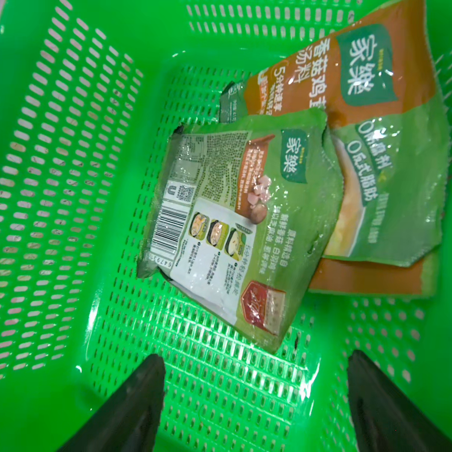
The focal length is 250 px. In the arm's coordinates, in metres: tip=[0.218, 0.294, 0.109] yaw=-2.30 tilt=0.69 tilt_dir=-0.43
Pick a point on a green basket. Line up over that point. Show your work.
Green basket: pixel (31, 196)
Going straight down, the gripper lands at: (272, 337)
Gap right in the picture ≈ -0.160 m
Gap up in the picture ≈ 0.078 m
Picture right, in the arm's axes = (cos(yaw), sin(yaw)) = (cos(-2.30), sin(-2.30)) = (-0.666, -0.746)
Picture up, in the arm's axes = (-sin(yaw), cos(yaw)) = (0.746, -0.666)
Move = gap right × picture right + gap up × picture up = -0.160 × (-0.666, -0.746) + 0.078 × (0.746, -0.666) = (0.165, 0.067) m
Target = tip + move = (0.218, 0.294) + (0.165, 0.067) = (0.383, 0.361) m
Distance to move = √(0.165² + 0.067²) = 0.178 m
Lined up before moving (within 0.02 m)? 0.178 ≥ 0.02, so no
